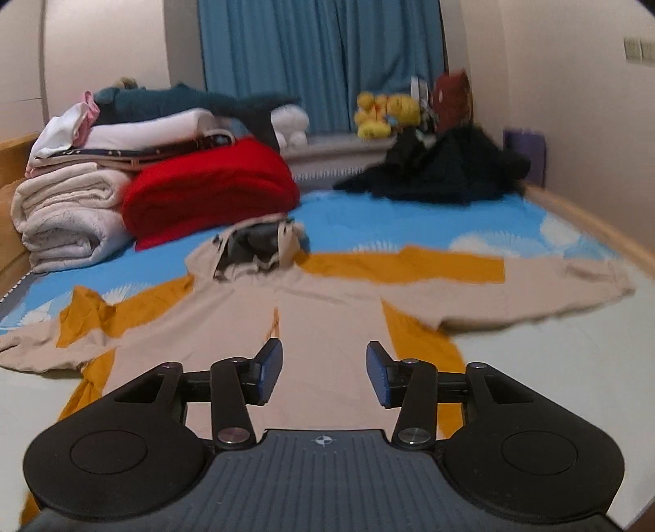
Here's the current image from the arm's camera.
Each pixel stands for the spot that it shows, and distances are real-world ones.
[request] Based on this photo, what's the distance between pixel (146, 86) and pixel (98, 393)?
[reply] 141.6 cm
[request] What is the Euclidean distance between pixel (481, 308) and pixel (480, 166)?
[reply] 67.7 cm
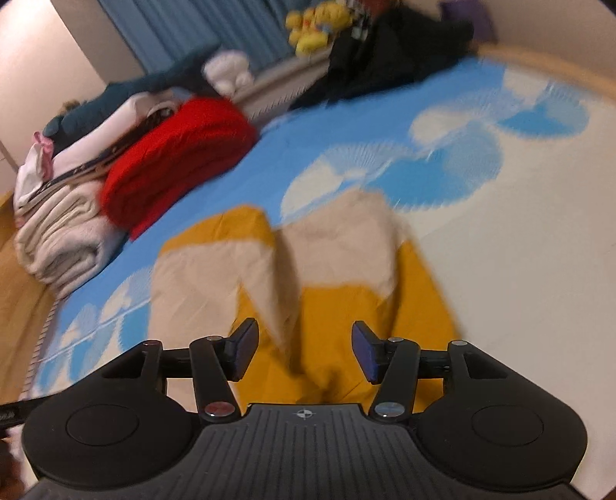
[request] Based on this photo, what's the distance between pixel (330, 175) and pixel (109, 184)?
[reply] 75.3 cm
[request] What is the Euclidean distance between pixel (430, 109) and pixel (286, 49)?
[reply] 155.9 cm
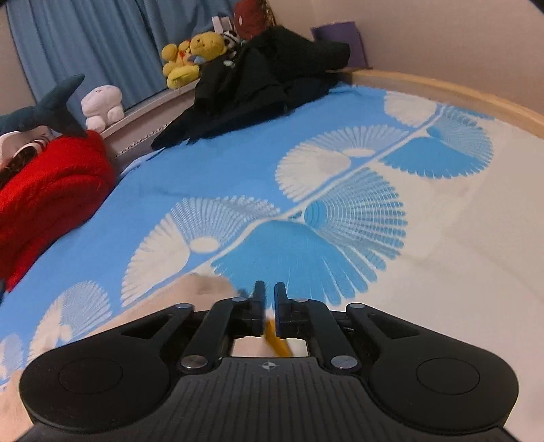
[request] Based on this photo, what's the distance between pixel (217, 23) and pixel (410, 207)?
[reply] 169.2 cm
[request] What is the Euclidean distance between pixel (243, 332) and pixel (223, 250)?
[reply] 24.6 cm
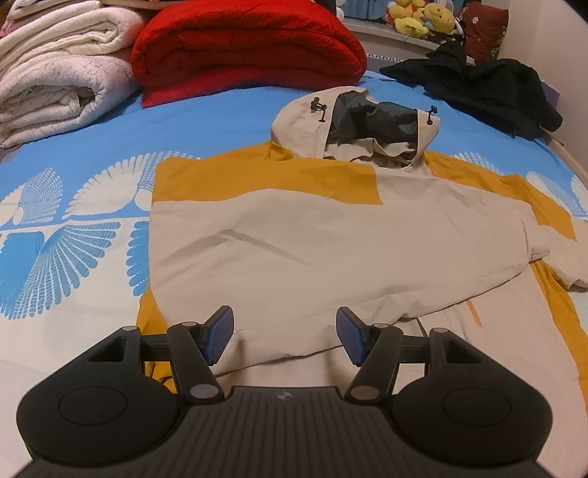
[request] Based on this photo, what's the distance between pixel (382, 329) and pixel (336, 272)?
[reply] 17.5 cm
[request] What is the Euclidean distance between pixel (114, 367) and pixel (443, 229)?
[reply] 36.8 cm
